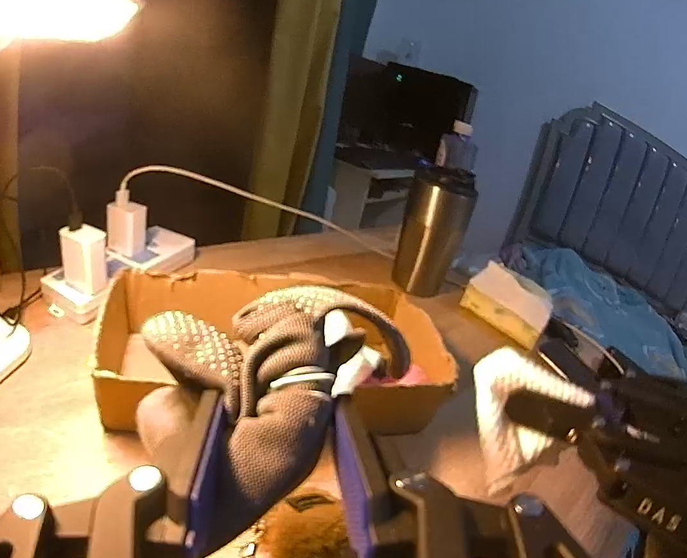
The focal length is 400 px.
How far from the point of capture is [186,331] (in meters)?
0.124

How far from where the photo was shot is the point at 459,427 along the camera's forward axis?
335mm

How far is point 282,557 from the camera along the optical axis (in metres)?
0.160

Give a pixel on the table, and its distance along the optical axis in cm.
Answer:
(46, 433), 20.5 cm

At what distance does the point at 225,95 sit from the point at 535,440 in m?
0.941

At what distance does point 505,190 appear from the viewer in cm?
204.6

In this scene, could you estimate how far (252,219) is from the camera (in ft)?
3.372

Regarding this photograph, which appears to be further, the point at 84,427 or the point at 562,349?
the point at 562,349

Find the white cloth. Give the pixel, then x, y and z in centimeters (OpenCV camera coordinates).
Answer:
[495,409], at (7.4, 5.9, 17.1)

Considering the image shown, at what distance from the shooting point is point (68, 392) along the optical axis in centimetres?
24.4

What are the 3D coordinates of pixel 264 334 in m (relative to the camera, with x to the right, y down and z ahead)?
(-0.025, 0.018, 0.122)

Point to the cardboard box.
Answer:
(123, 368)

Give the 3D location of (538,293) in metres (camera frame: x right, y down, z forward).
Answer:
(0.269, 0.015, 0.494)

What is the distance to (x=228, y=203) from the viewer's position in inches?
39.96

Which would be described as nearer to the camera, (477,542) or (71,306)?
(477,542)

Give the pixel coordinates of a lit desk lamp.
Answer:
(20,0)

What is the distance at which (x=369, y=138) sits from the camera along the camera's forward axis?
71.39 inches

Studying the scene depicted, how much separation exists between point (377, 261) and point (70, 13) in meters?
0.517

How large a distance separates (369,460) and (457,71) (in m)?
2.222

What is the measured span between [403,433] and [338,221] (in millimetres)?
1109

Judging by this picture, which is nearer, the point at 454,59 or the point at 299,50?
the point at 299,50
